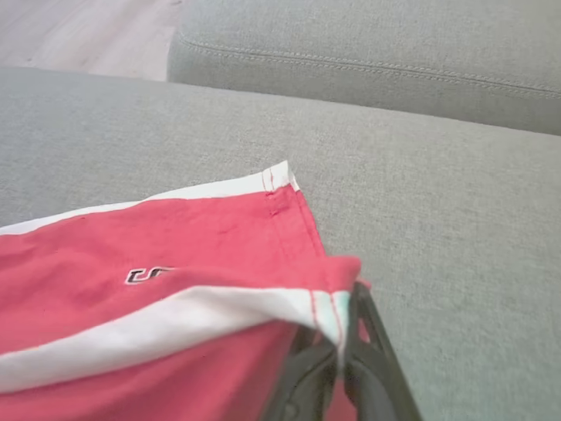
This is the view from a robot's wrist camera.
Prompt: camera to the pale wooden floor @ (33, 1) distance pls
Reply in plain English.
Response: The pale wooden floor @ (33, 1) appears at a camera distance of 158.7 cm.

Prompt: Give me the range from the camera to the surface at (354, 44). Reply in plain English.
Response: The z-distance from the camera to the surface at (354, 44) is 45.5 cm.

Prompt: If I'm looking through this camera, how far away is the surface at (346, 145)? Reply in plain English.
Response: The estimated depth of the surface at (346, 145) from the camera is 29.8 cm.

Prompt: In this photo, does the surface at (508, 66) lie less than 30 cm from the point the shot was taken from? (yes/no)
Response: no

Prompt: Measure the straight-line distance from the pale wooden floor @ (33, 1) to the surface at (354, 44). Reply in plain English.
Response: The vector from the pale wooden floor @ (33, 1) to the surface at (354, 44) has a length of 159.7 cm.

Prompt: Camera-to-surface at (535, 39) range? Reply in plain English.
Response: The distance from the camera to the surface at (535, 39) comes out to 43.4 cm.

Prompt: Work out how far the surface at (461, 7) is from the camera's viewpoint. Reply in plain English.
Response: The surface at (461, 7) appears at a camera distance of 47.1 cm.

